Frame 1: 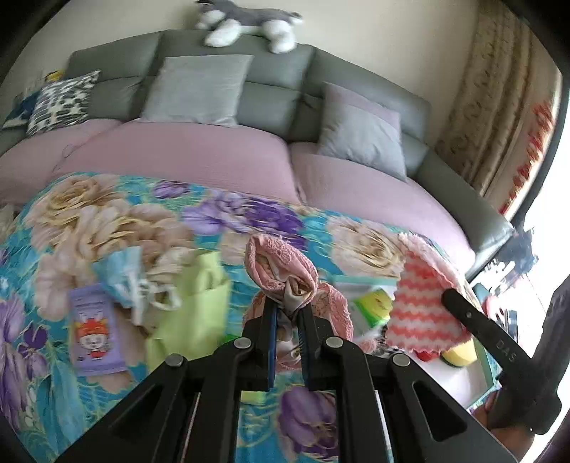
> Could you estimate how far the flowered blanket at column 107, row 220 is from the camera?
0.252 m
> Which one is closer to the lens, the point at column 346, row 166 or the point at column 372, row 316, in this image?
the point at column 372, row 316
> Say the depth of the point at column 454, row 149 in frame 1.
1.086 m
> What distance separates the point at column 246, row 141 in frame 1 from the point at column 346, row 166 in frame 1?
0.339 m
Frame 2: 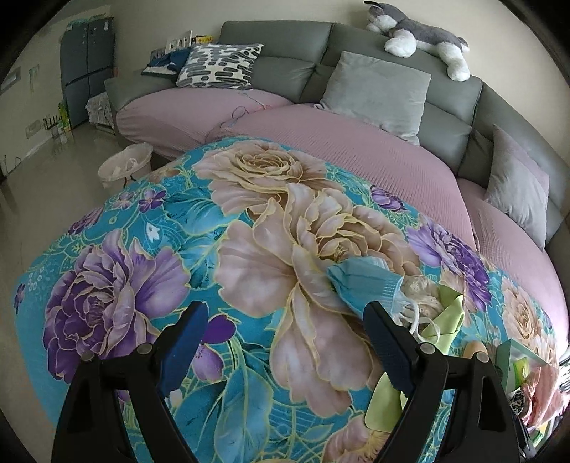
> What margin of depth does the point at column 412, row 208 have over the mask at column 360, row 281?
0.168 m
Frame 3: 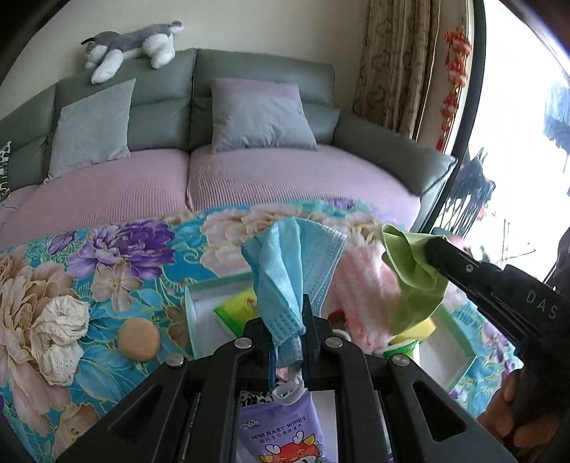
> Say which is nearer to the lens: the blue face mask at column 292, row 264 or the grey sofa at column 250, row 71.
the blue face mask
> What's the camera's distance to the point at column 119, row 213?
0.346 m
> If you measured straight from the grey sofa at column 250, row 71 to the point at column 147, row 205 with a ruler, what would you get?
0.822 m
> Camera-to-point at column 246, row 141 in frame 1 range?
0.625 m
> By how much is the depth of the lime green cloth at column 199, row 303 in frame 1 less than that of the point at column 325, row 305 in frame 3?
0.062 m
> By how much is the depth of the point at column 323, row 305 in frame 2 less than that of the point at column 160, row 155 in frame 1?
0.233 m
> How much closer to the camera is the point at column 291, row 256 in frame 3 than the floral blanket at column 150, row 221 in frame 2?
0.123 m
